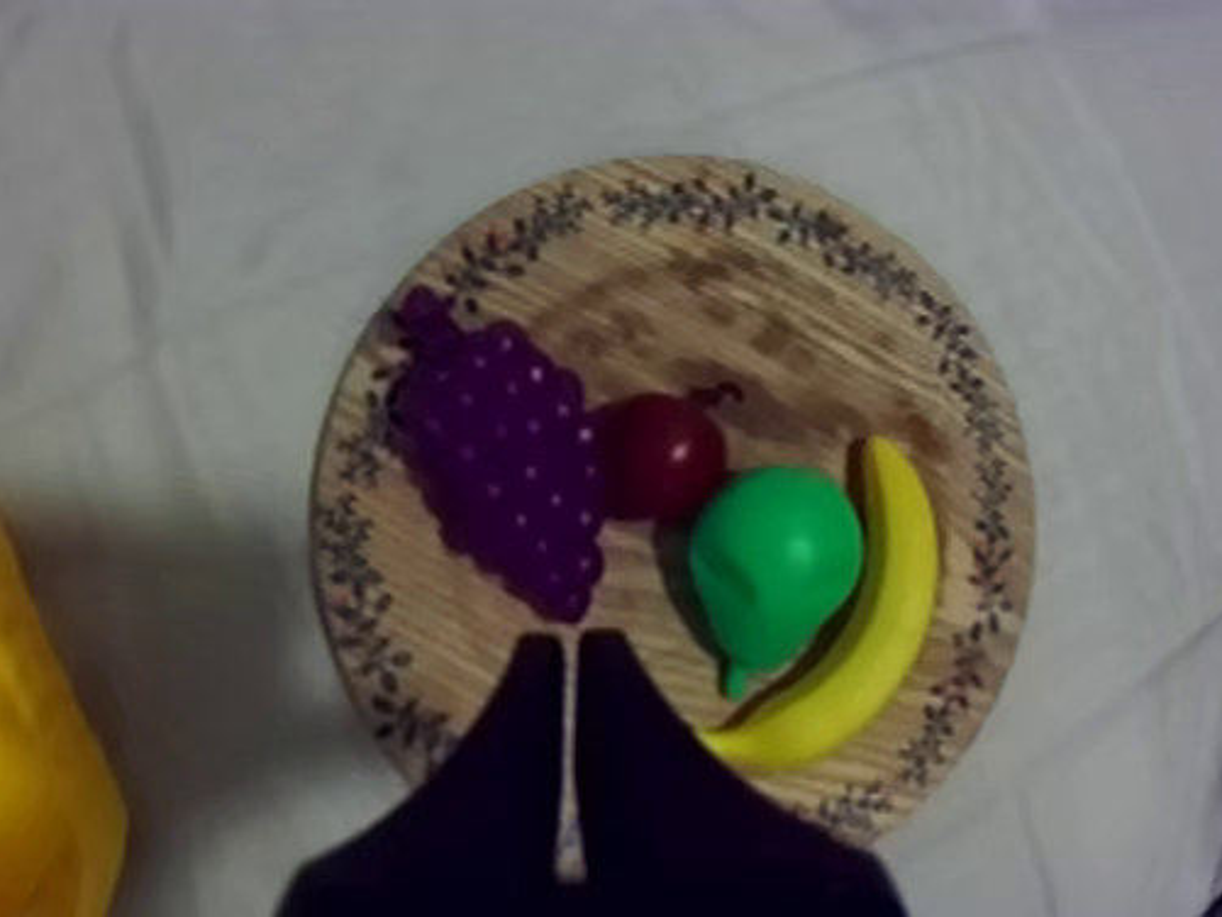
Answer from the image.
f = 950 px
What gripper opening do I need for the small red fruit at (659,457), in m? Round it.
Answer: 0.05 metres
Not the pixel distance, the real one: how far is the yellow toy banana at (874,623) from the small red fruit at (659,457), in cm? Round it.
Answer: 12 centimetres
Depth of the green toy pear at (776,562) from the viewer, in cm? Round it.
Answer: 34 centimetres
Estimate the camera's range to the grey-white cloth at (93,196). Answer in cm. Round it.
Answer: 38 centimetres
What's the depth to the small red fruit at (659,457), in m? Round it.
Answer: 0.36 metres
